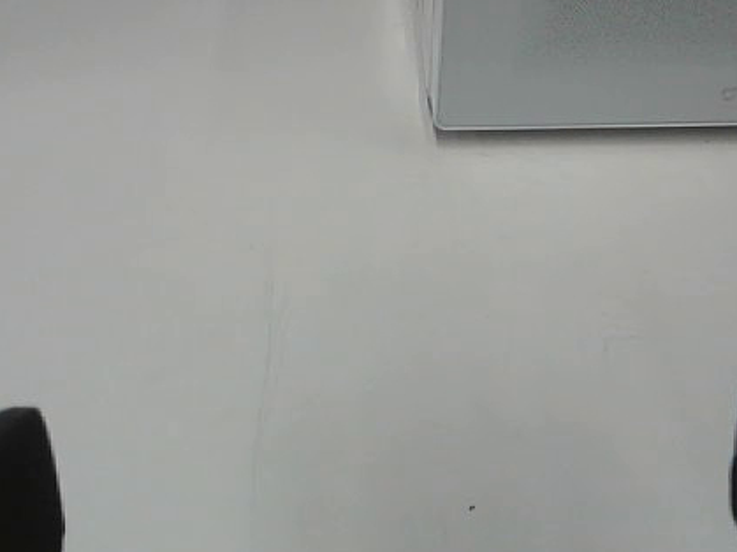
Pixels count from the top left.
(1) How far away from the viewer does the table at (282, 299) sit? (Unit: cm) Tell me briefly.
Solution: I'd say 46.2 cm.
(2) How far off is the point at (197, 232) from whoever took this picture? (Unit: cm) Tell me briefly.
Solution: About 49.4 cm.
(3) As seen in the photo, which lies farther from the camera: the point at (176, 370) or the point at (14, 173)? Tell me briefly.
Solution: The point at (14, 173), by depth.
(4) Depth of the point at (699, 187) from the viewer? (Unit: cm) Tell me briefly.
Solution: Close to 50.5 cm.
(5) the point at (581, 329) vs the point at (604, 533), which is further away
Tell me briefly.
Solution: The point at (581, 329) is further.
(6) How far is the point at (294, 65) from me, looking through this camera? (Unit: cm) Tell me briefly.
Solution: Depth: 58.8 cm.
(7) What's the spatial distance between the table at (282, 299) and the point at (197, 232)? (Unit: cm) Tell me briefly.
Solution: Estimated: 7.0 cm.
